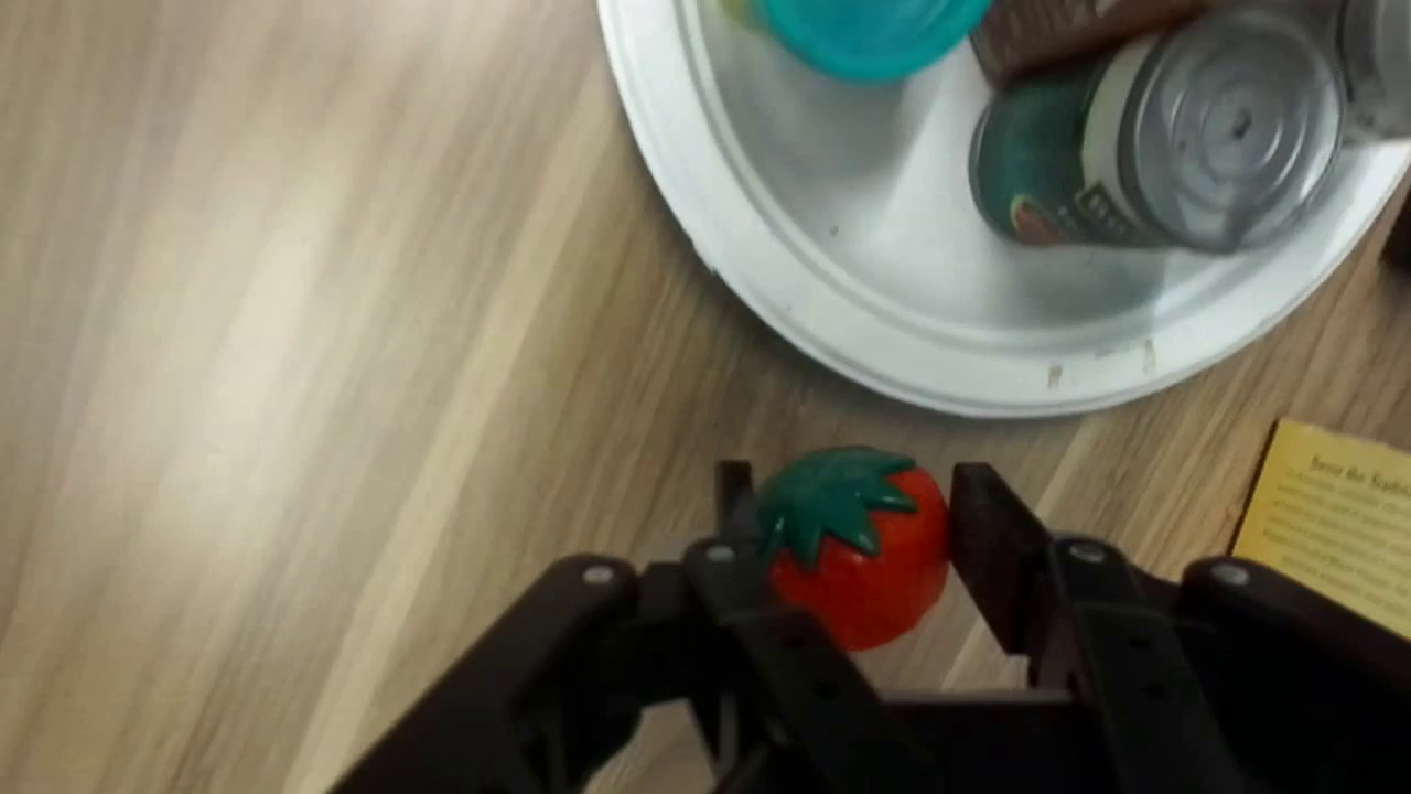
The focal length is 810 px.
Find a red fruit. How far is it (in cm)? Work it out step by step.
Pixel: (897, 579)
Edge pixels: (819, 451), (899, 637)
Apparent span = √((899 − 819)² + (637 − 451)²) = 202 px
Actual span ≈ 4.3 cm
Distance = focal length × actual span / apparent span = 810 × 4.3 / 202 = 17.2 cm
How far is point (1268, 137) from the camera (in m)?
0.15
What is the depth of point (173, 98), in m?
0.18
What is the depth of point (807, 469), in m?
0.18
